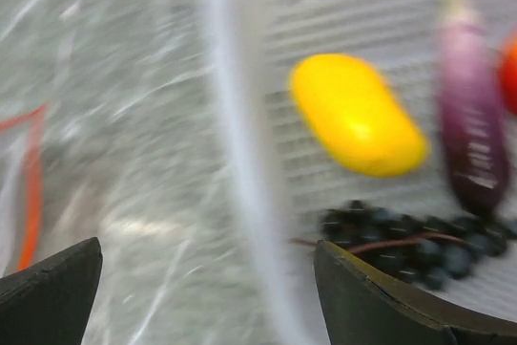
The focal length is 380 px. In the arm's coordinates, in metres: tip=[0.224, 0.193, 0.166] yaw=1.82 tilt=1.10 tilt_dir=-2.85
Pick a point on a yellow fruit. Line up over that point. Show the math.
Yellow fruit: at (350, 109)
Where the gripper would land: (230, 270)
Error right in the image ~ 0.090 m
Error up in the image ~ 0.109 m
Image right, in the arm's axes = (cos(yaw), sin(yaw)) = (cos(1.82), sin(1.82)) = (-0.247, 0.969)
Image up, in the arm's axes = (-sin(yaw), cos(yaw)) = (-0.969, -0.247)
Move = error right * image right + error up * image up = 0.090 * (-0.247, 0.969) + 0.109 * (-0.969, -0.247) = (-0.128, 0.060) m
Goal = tip + move = (0.224, 0.193) + (-0.128, 0.060) = (0.096, 0.253) m
Length of the move = sqrt((-0.128)**2 + 0.060**2) = 0.141 m
Lined up already (within 0.02 m)? 0.141 >= 0.02, so no
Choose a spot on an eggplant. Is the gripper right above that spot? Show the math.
Eggplant: at (473, 139)
Where the gripper would land: (230, 270)
Error right in the image ~ 0.179 m
Error up in the image ~ 0.090 m
Image right, in the arm's axes = (cos(yaw), sin(yaw)) = (cos(1.82), sin(1.82)) = (-0.247, 0.969)
Image up, in the arm's axes = (-sin(yaw), cos(yaw)) = (-0.969, -0.247)
Move = error right * image right + error up * image up = 0.179 * (-0.247, 0.969) + 0.090 * (-0.969, -0.247) = (-0.131, 0.151) m
Goal = tip + move = (0.224, 0.193) + (-0.131, 0.151) = (0.093, 0.344) m
Length of the move = sqrt((-0.131)**2 + 0.151**2) = 0.200 m
Lined up (within 0.02 m)? 0.200 >= 0.02, so no
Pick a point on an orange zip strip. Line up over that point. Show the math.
Orange zip strip: at (32, 166)
Where the gripper would land: (230, 270)
Error right in the image ~ -0.177 m
Error up in the image ~ 0.091 m
Image right, in the arm's axes = (cos(yaw), sin(yaw)) = (cos(1.82), sin(1.82)) = (-0.247, 0.969)
Image up, in the arm's axes = (-sin(yaw), cos(yaw)) = (-0.969, -0.247)
Move = error right * image right + error up * image up = -0.177 * (-0.247, 0.969) + 0.091 * (-0.969, -0.247) = (-0.044, -0.194) m
Goal = tip + move = (0.224, 0.193) + (-0.044, -0.194) = (0.180, -0.001) m
Length of the move = sqrt((-0.044)**2 + (-0.194)**2) = 0.199 m
Lined up already (within 0.02 m)? 0.199 >= 0.02, so no
